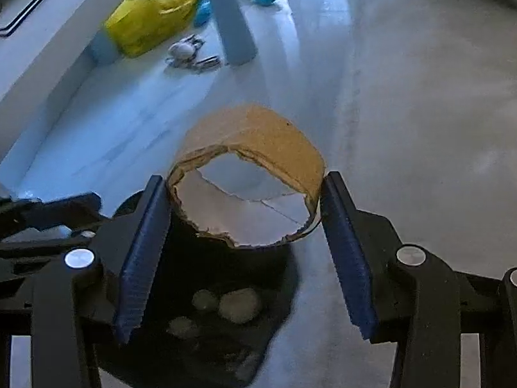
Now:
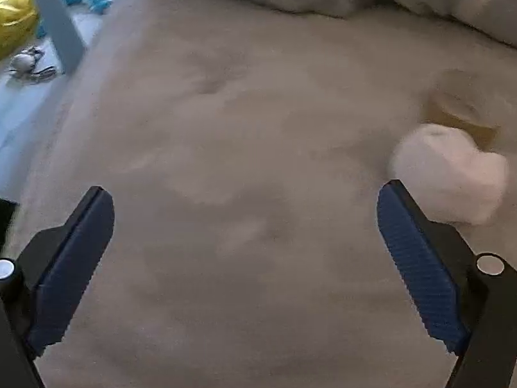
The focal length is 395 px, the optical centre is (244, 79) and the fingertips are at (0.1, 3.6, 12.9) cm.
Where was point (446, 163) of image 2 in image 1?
out of view
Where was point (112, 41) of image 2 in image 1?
[393, 39]
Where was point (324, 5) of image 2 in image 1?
out of view
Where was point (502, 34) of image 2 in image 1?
out of view
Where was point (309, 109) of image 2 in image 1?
out of view
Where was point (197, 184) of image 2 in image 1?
out of view
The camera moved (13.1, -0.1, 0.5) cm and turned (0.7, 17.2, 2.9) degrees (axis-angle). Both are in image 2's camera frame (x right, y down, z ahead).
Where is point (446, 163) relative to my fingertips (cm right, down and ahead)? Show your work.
Same point in image 1: out of view, so can't triangulate
Depth ~ 15.4 cm
Right of the camera ~ 8.9 cm
Down from the camera ~ 3.6 cm
From the fingertips = (right, down, depth) - fingertips = (8.9, 3.6, 15.4) - (0.1, 3.6, 12.9) = (8.8, 0.0, 2.5) cm
Between the fingers? no
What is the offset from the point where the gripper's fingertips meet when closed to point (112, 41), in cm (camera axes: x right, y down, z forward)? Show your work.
Same point in image 1: (393, 39)
Lens distortion: too large to triangulate
Depth ~ 30.3 cm
Right of the camera ~ -10.5 cm
Down from the camera ~ -3.1 cm
From the fingertips = (right, down, depth) - fingertips = (-10.5, -3.1, 30.3) - (0.1, 3.6, 12.9) = (-10.6, -6.7, 17.4) cm
Between the fingers? no
